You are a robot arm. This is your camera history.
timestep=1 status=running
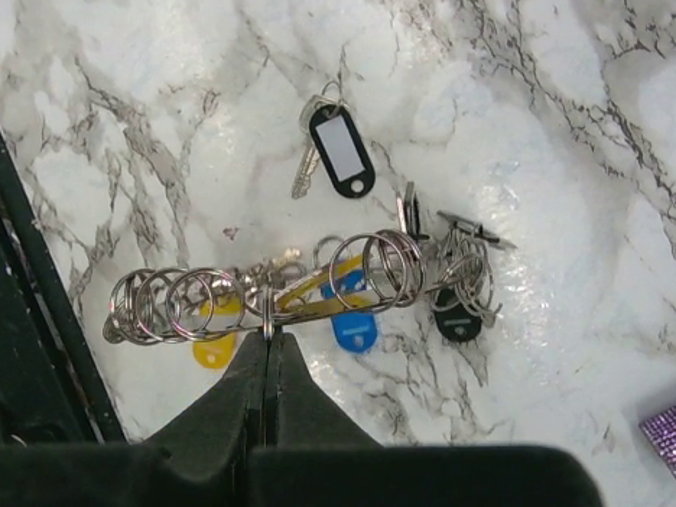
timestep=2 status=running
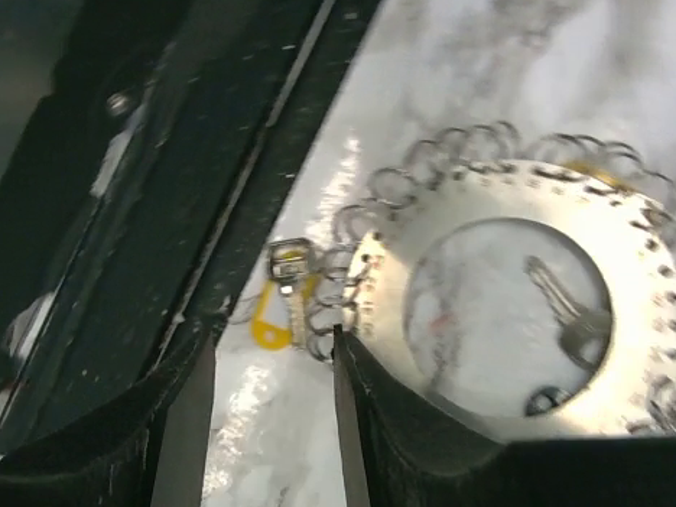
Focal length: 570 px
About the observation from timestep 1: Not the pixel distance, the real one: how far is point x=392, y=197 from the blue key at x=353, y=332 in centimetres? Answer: ~7 cm.
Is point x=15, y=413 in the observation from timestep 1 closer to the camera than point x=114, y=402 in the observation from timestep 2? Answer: No.
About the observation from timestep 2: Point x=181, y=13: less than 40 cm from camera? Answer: Yes.
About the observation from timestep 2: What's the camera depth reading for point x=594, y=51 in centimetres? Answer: ~27 cm.
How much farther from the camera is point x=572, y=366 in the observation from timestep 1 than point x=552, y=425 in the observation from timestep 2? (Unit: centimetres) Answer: 4 cm.
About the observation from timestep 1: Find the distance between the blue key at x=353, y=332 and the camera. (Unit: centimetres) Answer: ~30 cm.
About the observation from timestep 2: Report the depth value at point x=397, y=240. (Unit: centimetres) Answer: ~27 cm.
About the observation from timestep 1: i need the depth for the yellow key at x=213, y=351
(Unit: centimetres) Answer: ~31 cm.
